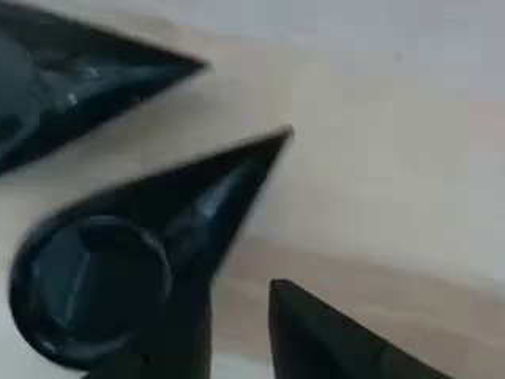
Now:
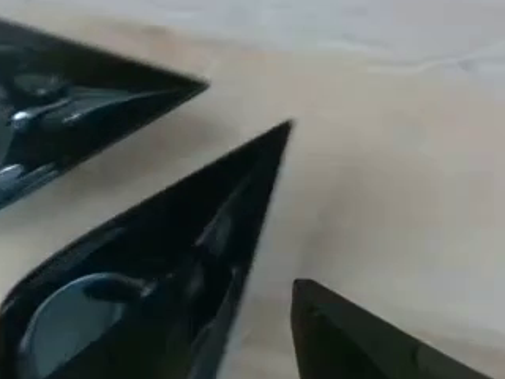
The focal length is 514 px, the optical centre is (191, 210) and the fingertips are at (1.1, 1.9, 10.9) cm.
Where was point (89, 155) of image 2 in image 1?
[104, 120]
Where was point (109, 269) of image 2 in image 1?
[117, 215]
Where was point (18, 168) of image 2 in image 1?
[42, 131]
